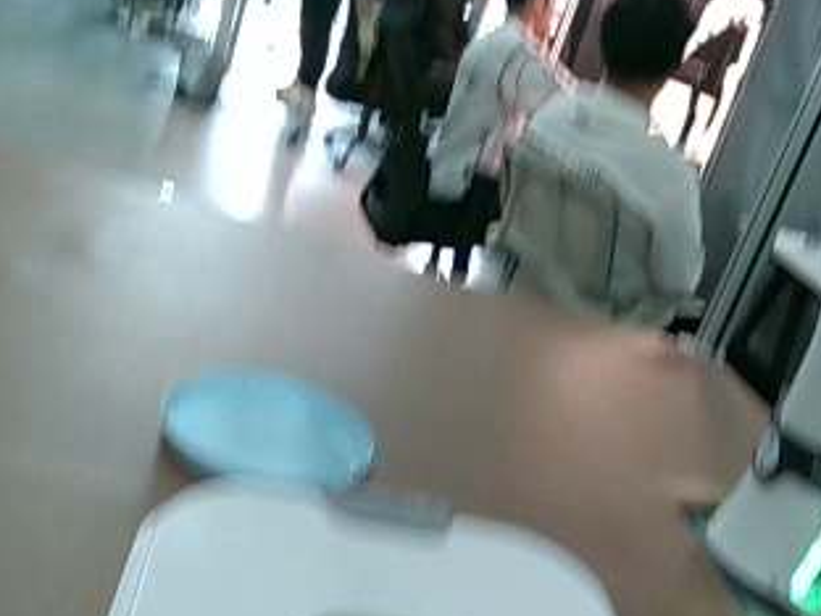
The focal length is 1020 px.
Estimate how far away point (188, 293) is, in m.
1.151
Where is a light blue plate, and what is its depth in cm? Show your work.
Pixel: (240, 422)
Edges: (161, 415), (373, 437)
Span in pixels = sqrt((373 - 161)^2 + (437 - 415)^2) = 213 px
Physical span: about 19.0 cm
Distance = focal length * physical span / span in pixels = 1020 * 19.0 / 213 = 91.0 cm
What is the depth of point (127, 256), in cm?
119.1
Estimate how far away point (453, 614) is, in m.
0.724
